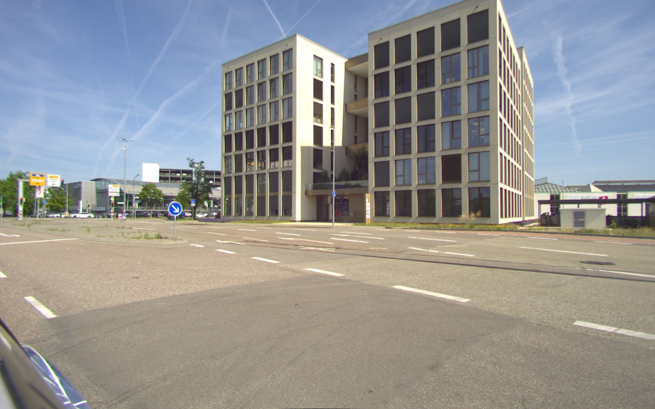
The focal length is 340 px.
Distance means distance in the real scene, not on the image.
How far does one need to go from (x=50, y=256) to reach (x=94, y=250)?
1789 millimetres

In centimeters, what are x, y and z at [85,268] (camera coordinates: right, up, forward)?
(-662, -178, 950)

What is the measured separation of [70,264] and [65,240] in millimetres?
12016

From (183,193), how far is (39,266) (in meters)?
57.4

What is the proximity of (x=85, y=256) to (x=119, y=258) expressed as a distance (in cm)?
181

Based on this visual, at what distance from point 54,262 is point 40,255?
296 cm

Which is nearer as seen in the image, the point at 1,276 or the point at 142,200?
the point at 1,276

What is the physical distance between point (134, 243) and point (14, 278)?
787cm

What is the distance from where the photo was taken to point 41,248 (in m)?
15.6

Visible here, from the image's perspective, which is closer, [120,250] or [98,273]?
[98,273]

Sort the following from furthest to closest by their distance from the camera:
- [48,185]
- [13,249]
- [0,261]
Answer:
1. [48,185]
2. [13,249]
3. [0,261]

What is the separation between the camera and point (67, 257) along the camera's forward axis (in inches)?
476

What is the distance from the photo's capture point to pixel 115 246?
1623 cm

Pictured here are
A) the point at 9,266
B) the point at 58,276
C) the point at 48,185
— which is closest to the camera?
the point at 58,276

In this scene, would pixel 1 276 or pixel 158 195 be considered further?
pixel 158 195

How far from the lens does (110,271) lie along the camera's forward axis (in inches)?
361

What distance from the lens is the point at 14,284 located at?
746 centimetres

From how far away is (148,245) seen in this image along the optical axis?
51.3 ft

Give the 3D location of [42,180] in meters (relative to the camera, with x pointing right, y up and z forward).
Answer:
(-41.58, 3.33, 50.54)

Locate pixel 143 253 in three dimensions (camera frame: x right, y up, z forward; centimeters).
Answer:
(-699, -189, 1333)

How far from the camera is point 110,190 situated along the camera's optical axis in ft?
189

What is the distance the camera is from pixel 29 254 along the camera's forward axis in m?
13.5

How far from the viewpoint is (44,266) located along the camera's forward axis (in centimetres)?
1016
